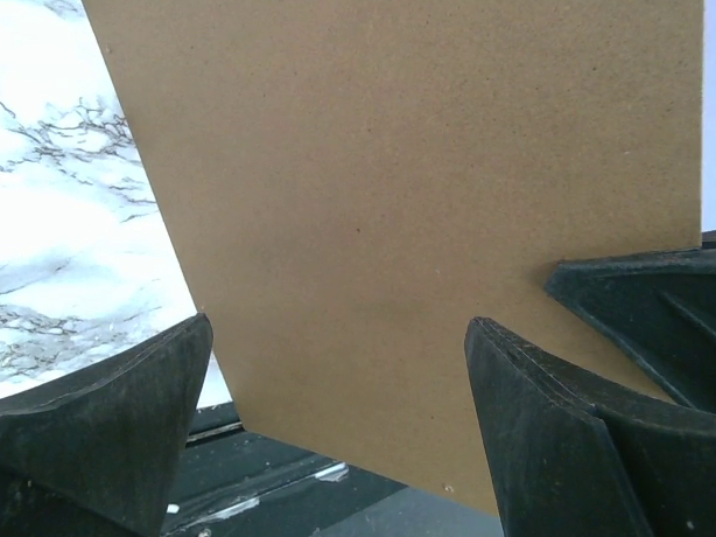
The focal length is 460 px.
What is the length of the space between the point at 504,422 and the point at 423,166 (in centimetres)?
11.1

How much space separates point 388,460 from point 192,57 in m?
0.256

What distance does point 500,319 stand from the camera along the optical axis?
196 mm

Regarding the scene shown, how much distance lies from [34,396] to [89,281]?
0.788 feet

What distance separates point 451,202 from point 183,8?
0.560ft

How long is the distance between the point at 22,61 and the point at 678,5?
315 millimetres

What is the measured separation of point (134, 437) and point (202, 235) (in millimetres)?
218

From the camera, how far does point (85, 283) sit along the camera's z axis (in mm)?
293

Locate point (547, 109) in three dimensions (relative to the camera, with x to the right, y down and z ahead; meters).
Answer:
(0.064, -0.054, 0.153)

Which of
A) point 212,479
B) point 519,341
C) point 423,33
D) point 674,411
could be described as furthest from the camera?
point 212,479

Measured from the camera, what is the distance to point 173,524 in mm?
343

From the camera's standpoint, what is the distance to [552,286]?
0.169m

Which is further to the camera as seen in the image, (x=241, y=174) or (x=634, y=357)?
(x=241, y=174)

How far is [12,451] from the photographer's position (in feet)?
0.205

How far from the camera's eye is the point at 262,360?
0.318 meters

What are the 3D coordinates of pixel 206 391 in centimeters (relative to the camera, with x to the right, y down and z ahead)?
(-11.7, 9.5, 35.3)

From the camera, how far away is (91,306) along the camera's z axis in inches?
11.66

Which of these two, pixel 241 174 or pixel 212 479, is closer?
pixel 241 174

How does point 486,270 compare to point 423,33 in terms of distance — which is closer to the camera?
point 423,33

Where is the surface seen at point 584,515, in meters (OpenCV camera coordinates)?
(0.037, 0.040, 0.074)

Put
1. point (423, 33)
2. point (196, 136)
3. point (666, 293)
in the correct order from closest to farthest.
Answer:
point (666, 293) < point (423, 33) < point (196, 136)

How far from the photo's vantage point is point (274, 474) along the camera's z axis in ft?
1.316

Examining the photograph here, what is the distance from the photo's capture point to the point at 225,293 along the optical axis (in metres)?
0.311
